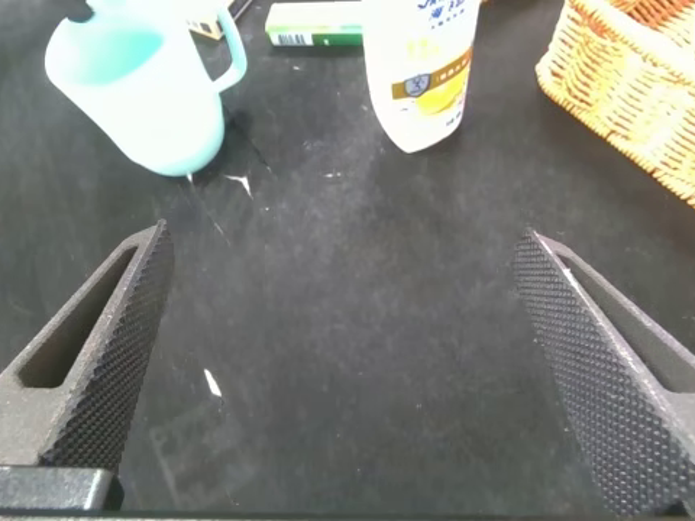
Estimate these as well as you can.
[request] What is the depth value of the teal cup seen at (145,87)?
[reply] 0.243 meters
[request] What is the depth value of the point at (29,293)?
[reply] 0.298 meters
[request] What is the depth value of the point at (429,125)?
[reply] 0.284 meters
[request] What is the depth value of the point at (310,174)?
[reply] 0.309 meters
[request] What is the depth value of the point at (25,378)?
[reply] 0.082 meters
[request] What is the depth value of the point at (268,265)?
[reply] 0.286 meters
